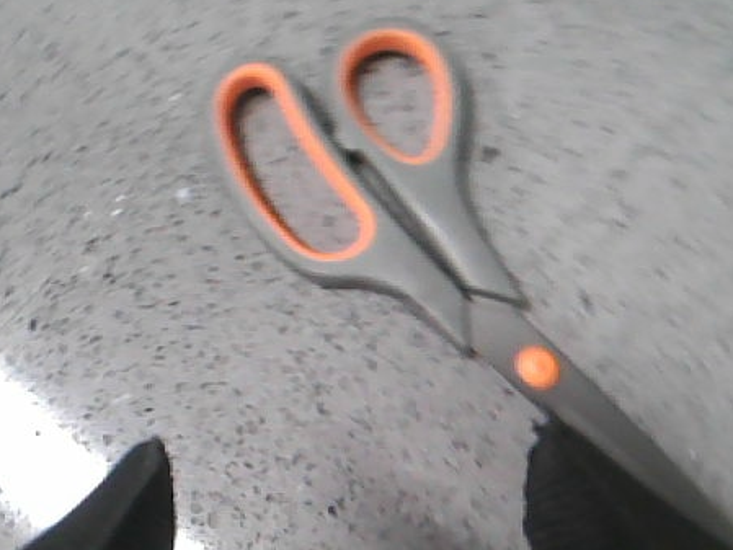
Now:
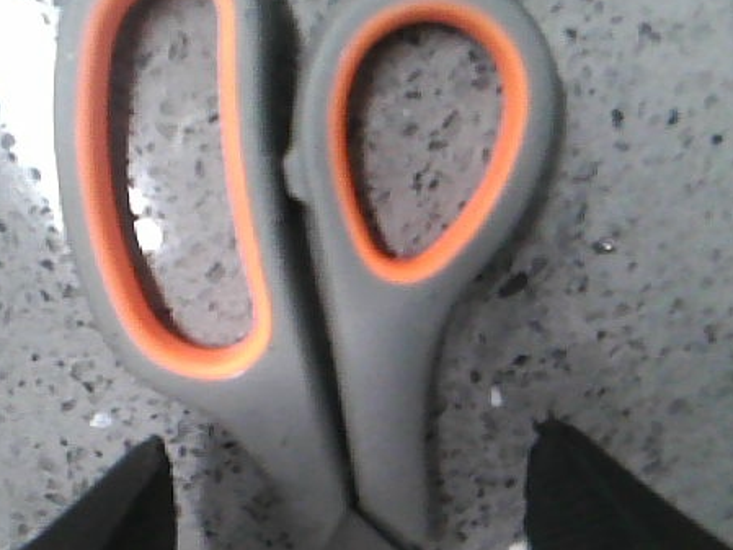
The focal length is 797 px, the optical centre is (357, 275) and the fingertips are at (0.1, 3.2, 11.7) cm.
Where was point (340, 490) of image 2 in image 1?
[453, 285]
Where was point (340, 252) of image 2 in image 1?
[385, 162]
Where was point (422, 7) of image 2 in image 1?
[367, 39]
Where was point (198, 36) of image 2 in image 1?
[267, 116]
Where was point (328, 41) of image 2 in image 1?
[330, 75]
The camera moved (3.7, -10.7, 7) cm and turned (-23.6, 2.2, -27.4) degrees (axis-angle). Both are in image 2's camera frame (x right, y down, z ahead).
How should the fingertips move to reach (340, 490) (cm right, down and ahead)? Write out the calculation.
Same point in image 1: (453, 285)
Lens distortion: small
Without the rotation = (453, 285) rotated by (23.6, -2.2, 27.4) degrees = (494, -6)
Shift in y = -6 - 490 = -496 px
Pixels from centre = -6 - 275 = -281 px
Depth = (focal length * move down - pixels from centre * move ahead) / shift = (797 * (-10.7) - (-281) * 7) / (-496) = (-8527.9 - (-1967)) / (-496) = -6560.9 / (-496) = 13.2 cm
Right of the camera = (x - centre x) * depth / focal length = (340 - 357) * 13.2 / 797 = -0.3 cm
Down from the camera = (y - centre y) * depth / focal length = (490 - 275) * 13.2 / 797 = 3.6 cm
From the fingertips = (right, down, depth) - fingertips = (-0.3, 3.6, 13.2) - (0.1, 3.2, 11.7) = (-0.4, 0.4, 1.5) cm
Would closing now pinch that exact spot? maybe
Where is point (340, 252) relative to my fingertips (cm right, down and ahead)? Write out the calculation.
Same point in image 1: (385, 162)
Lens distortion: small
Without the rotation = (385, 162) rotated by (23.6, -2.2, 27.4) degrees = (499, -177)
Shift in y = -177 - 252 = -429 px
Pixels from centre = -177 - 275 = -452 px
Depth = (focal length * move down - pixels from centre * move ahead) / shift = (797 * (-10.7) - (-452) * 7) / (-429) = (-8527.9 - (-3164)) / (-429) = -5363.9 / (-429) = 12.5 cm
Right of the camera = (x - centre x) * depth / focal length = (340 - 357) * 12.5 / 797 = -0.3 cm
Down from the camera = (y - centre y) * depth / focal length = (252 - 275) * 12.5 / 797 = -0.4 cm
From the fingertips = (right, down, depth) - fingertips = (-0.3, -0.4, 12.5) - (0.1, 3.2, 11.7) = (-0.4, -3.6, 0.8) cm
Would closing now pinch that exact spot? no
